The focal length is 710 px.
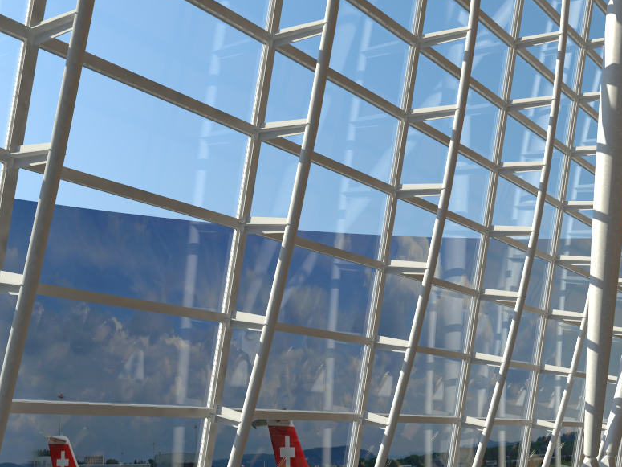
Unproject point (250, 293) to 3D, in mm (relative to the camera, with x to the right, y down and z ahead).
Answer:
(-739, 733, 8609)

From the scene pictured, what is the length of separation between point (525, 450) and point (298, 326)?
7177 millimetres

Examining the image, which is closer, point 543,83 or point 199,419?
point 199,419

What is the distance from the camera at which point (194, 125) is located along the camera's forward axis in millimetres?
8060

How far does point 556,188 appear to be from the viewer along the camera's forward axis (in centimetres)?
1432

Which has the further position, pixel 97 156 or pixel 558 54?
pixel 558 54

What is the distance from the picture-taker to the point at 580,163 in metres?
15.1

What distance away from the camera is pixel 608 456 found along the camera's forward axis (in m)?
12.9

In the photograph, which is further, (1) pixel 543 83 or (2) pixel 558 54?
(1) pixel 543 83

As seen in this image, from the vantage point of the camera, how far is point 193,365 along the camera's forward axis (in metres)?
8.02

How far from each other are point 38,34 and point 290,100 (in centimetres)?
323

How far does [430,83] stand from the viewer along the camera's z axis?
1118 cm

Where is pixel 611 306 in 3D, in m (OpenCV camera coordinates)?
(5.26, 1.26, 12.11)

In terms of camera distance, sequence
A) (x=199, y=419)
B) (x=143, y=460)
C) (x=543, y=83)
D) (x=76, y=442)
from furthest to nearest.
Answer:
(x=543, y=83) → (x=199, y=419) → (x=143, y=460) → (x=76, y=442)

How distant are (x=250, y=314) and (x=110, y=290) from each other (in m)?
1.59

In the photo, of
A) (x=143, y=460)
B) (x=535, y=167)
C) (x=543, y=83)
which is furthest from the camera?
(x=543, y=83)

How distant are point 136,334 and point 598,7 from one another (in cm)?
1260

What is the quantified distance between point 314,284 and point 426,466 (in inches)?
163

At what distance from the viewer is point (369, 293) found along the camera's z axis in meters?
10.2

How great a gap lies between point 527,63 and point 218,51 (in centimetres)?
717

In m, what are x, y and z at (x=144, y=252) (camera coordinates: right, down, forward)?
(-1.76, 0.21, 7.59)

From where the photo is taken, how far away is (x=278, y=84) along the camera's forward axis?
8.94 m

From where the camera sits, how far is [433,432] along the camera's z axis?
11.4 metres
